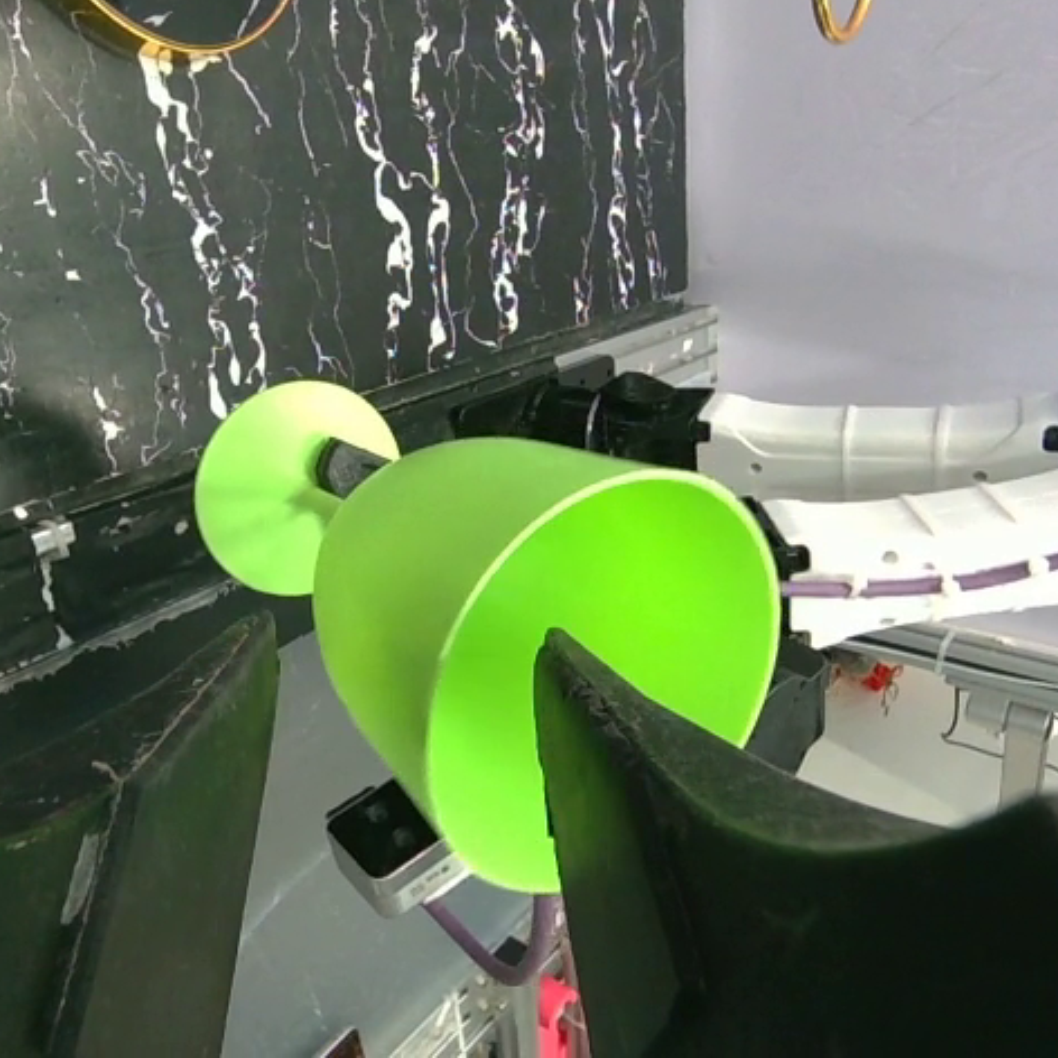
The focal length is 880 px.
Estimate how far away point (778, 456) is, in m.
0.533
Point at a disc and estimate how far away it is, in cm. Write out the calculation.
Pixel: (261, 507)
Opposite edges: (225, 570), (343, 388)
Apparent size = √((343 - 225)² + (570 - 388)²) = 217 px
True size ≈ 7.5 cm
Depth = focal length · true size / apparent size = 880 · 7.5 / 217 = 30.4 cm
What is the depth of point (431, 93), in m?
0.545
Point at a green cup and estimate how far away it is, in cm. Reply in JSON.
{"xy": [480, 543], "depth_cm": 14.7}
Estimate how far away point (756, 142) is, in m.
0.761
